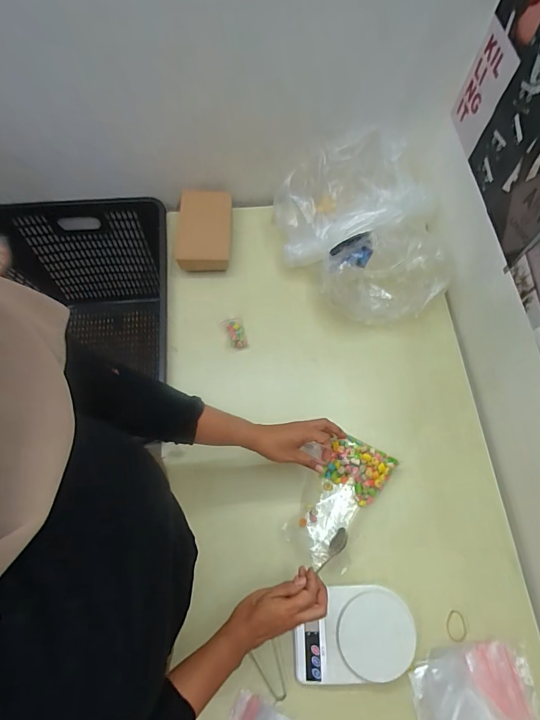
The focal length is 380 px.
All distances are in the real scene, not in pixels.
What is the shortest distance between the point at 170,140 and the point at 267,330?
0.432 metres

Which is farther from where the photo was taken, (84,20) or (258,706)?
(84,20)

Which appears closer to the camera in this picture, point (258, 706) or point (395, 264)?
point (258, 706)

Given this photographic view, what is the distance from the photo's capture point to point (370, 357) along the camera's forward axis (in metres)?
0.769

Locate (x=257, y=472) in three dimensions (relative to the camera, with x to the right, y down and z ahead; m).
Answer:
(-0.022, 0.207, 0.679)

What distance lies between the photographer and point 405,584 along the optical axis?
1.962 feet

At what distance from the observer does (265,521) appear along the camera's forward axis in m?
0.640

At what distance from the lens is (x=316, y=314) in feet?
2.566

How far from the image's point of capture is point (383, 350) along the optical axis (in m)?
0.766

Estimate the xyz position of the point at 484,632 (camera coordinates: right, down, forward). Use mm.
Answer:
(341, 434, 565)

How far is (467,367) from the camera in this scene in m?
0.743

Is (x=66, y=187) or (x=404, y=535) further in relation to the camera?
(x=66, y=187)

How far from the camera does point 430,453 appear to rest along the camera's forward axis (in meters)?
0.693

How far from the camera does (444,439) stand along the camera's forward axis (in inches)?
27.36

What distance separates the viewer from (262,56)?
82.7 cm

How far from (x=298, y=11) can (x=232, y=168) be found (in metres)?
0.281

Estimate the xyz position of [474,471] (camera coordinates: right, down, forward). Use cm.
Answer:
(36.8, 20.1, 65.8)

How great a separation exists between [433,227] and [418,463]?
467 mm

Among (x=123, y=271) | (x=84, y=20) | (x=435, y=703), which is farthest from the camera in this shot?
(x=123, y=271)

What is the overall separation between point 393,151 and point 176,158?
0.447 metres

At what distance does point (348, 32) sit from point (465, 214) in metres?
0.412

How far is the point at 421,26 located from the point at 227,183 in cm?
45.9

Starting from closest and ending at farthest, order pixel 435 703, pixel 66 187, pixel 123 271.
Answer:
pixel 435 703
pixel 66 187
pixel 123 271
